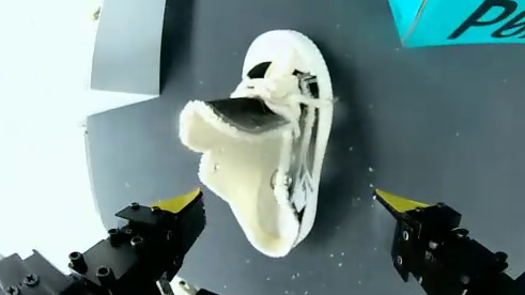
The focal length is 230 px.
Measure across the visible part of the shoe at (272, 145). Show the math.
Real size ≈ 15.8 cm
Edge pixels: (219, 196), (332, 89)
Size in the image = sqrt((332 - 219)^2 + (196 - 89)^2) = 156 px
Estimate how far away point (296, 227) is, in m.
0.207
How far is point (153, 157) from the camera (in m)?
0.357
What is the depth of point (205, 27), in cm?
32.0
